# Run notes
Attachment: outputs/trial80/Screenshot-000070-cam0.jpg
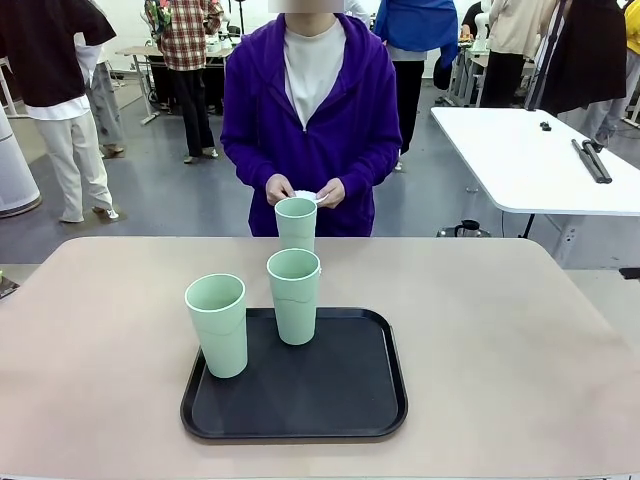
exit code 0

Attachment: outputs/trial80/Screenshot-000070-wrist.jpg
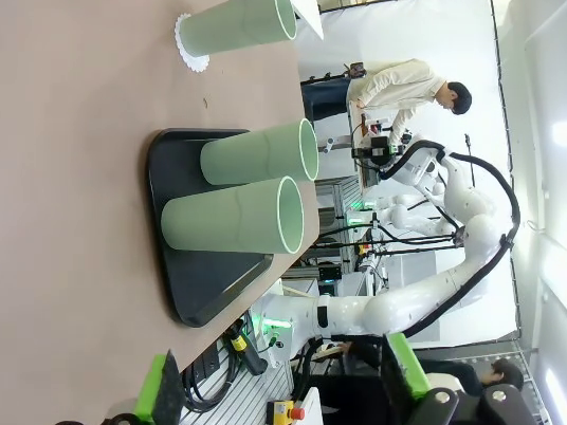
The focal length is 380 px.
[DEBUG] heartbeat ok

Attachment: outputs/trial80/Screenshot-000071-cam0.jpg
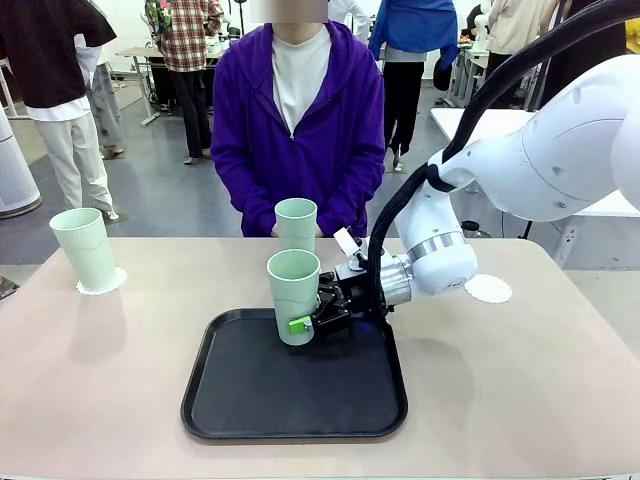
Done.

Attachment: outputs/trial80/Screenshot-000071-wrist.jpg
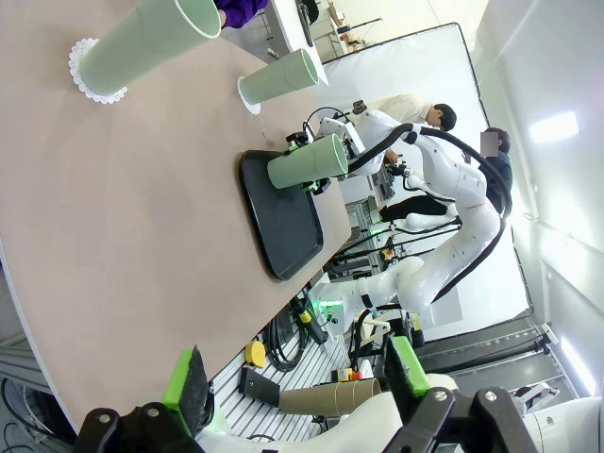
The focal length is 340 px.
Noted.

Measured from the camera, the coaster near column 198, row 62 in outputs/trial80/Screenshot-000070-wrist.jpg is 58 cm away.
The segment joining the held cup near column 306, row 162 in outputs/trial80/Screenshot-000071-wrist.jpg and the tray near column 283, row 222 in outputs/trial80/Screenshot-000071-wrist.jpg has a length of 17 cm.
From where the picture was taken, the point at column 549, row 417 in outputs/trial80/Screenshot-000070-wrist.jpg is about 320 cm away.
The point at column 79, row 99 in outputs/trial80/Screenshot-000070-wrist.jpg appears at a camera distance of 33 cm.
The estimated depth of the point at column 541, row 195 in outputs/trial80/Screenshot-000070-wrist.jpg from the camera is 391 cm.
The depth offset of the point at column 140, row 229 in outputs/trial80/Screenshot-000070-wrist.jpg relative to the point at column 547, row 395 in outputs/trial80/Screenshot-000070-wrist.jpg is -297 cm.
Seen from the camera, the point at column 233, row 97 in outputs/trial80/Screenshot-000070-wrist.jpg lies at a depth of 71 cm.
